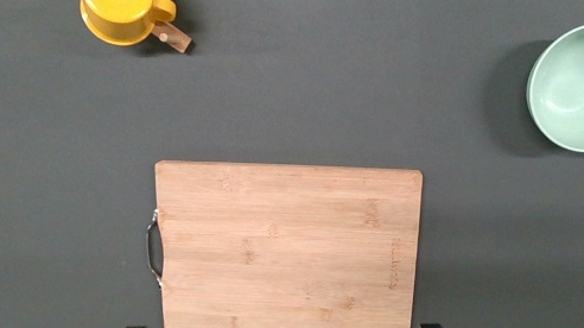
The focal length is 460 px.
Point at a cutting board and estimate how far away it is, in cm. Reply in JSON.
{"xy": [283, 253], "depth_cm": 59.0}
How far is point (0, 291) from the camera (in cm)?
64.2
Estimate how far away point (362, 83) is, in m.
0.55
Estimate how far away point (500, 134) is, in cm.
55.4
